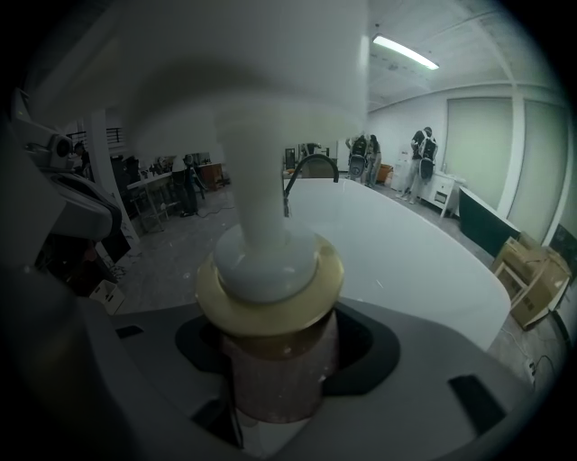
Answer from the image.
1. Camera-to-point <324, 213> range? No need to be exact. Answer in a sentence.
The camera sees point <324, 213> at a depth of 5 feet.
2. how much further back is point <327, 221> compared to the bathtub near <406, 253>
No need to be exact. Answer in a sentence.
Point <327, 221> sits deeper in the scene than the bathtub near <406, 253>, by 3 feet.
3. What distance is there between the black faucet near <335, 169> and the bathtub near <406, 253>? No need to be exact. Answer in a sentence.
The bathtub near <406, 253> lies at a distance from the black faucet near <335, 169> of about 2 feet.
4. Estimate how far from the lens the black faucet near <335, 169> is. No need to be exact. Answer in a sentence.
From the viewpoint of this photo, the black faucet near <335, 169> is 2 feet away.
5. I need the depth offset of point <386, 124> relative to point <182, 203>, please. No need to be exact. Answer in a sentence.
Measured from the camera, point <386, 124> sits behind point <182, 203> by 4 feet.
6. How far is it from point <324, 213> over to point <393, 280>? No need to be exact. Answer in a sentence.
Taking depth into account, point <324, 213> and point <393, 280> are 3 feet apart.
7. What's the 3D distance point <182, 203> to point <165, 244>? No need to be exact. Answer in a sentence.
A string stretched from point <182, 203> to point <165, 244> would measure 3 feet.
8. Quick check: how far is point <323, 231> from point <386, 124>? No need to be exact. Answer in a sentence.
The distance of point <323, 231> from point <386, 124> is about 17 feet.
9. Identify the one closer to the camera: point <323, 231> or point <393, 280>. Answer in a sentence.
Of point <323, 231> and point <393, 280>, nearest the camera position is point <393, 280>.
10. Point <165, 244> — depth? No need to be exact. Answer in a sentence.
The range from the camera to point <165, 244> is 5 feet.
